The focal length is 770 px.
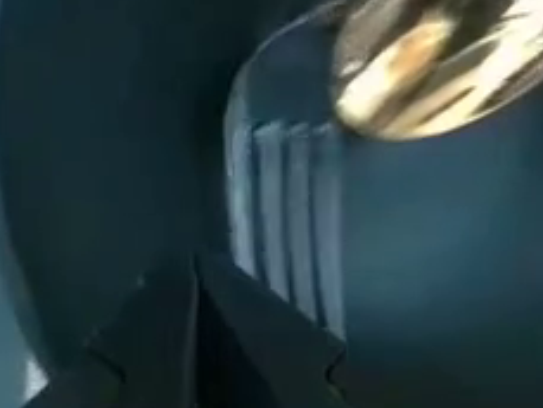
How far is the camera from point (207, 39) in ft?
0.549

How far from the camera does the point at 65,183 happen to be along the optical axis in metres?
0.145

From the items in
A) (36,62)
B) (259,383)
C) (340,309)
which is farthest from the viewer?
(340,309)

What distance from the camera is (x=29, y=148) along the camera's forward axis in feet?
0.456

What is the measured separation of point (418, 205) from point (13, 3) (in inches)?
4.01

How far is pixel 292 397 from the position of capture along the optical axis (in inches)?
2.68

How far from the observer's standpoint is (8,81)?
0.442 ft

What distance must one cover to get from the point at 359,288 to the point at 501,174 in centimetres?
4.4

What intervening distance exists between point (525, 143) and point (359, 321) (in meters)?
0.058

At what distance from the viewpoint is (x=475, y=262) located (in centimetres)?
19.3

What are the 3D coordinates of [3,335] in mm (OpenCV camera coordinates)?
(-60, 30, 166)

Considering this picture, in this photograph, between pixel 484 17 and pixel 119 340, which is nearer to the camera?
pixel 119 340

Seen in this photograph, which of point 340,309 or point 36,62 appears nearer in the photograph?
point 36,62

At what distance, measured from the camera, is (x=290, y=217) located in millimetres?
175

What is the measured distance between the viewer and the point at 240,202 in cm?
17.2

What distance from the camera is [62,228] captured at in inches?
5.68

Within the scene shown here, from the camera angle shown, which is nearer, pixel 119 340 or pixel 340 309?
pixel 119 340

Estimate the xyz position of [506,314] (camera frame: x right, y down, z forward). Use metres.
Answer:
(0.053, 0.025, 0.193)

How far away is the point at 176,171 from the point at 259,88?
1.04 inches

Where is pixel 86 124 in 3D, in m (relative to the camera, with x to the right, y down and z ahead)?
(-0.037, -0.016, 0.149)

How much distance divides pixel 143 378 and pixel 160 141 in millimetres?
100

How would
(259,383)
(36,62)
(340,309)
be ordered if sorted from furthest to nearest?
(340,309), (36,62), (259,383)

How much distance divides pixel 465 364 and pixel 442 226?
31 mm
